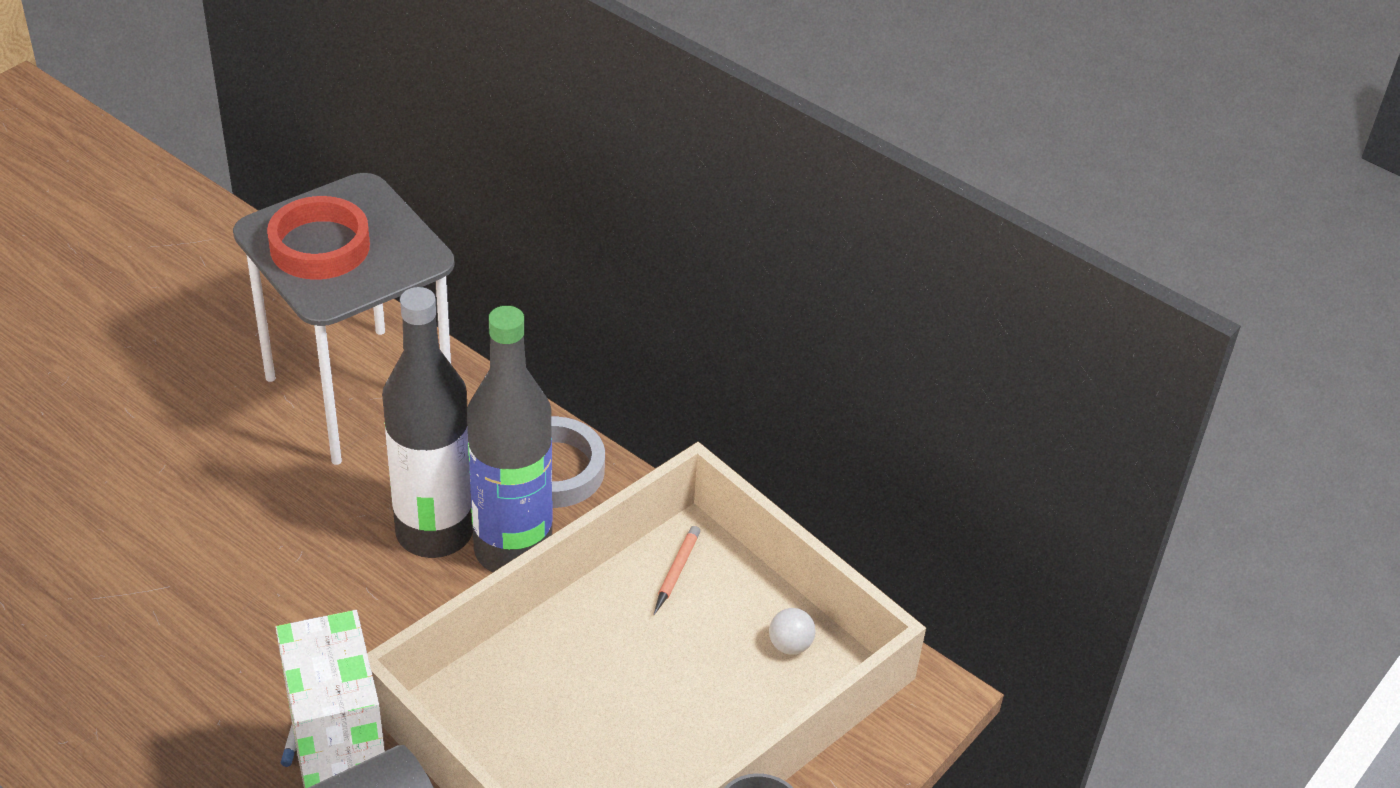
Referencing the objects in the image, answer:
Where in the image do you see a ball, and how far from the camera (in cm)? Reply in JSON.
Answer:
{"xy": [792, 631], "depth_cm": 176.1}

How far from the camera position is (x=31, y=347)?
2029 mm

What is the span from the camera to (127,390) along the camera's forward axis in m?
1.992

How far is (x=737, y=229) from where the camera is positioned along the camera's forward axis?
2119 mm

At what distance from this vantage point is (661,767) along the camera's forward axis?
66.75 inches

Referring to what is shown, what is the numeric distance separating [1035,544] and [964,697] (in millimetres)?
349

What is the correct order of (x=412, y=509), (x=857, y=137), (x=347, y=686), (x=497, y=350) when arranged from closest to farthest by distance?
(x=347, y=686) < (x=497, y=350) < (x=412, y=509) < (x=857, y=137)

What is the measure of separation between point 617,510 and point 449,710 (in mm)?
245

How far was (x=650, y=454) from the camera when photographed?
8.116ft

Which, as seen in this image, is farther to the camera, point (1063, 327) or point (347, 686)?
point (1063, 327)

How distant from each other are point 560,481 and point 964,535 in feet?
1.646

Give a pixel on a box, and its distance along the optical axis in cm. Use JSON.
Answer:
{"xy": [330, 695], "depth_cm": 152.2}

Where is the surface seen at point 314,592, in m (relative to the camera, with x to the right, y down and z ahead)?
(-0.362, 0.187, 1.818)

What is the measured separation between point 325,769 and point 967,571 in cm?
87.1

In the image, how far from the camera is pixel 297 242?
1857mm

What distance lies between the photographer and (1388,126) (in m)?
3.537

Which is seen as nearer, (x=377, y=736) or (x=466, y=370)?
(x=377, y=736)

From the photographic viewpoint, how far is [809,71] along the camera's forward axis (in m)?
3.724

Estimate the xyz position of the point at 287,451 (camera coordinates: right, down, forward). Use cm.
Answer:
(-41.4, 5.8, 194.3)
